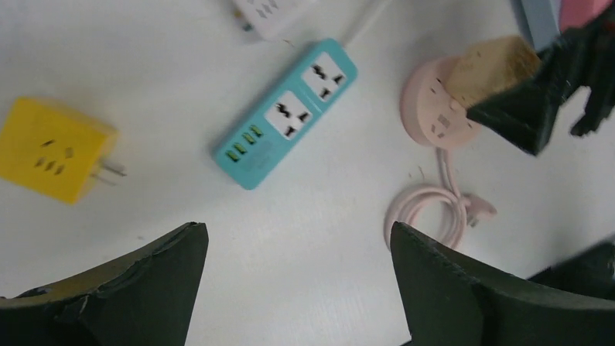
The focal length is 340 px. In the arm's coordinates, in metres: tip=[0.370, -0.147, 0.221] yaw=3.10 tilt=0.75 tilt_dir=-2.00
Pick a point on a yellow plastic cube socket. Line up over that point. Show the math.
Yellow plastic cube socket: at (53, 142)
Where the gripper would land: (235, 176)
Error right in the picture ≈ -0.129 m
Error up in the picture ≈ 0.034 m
Picture right, in the arm's axes = (cos(yaw), sin(yaw)) = (cos(3.10), sin(3.10)) = (-0.999, 0.042)
Picture up, in the arm's axes = (-sin(yaw), cos(yaw)) = (-0.042, -0.999)
Move = error right × picture right + error up × picture up = -0.129 × (-0.999, 0.042) + 0.034 × (-0.042, -0.999) = (0.127, -0.039) m
New position = tip + move = (0.370, -0.147) + (0.127, -0.039) = (0.497, -0.186) m
Distance to move = √(0.127² + (-0.039)²) = 0.133 m
Already lined up (within 0.02 m)? 0.133 ≥ 0.02, so no
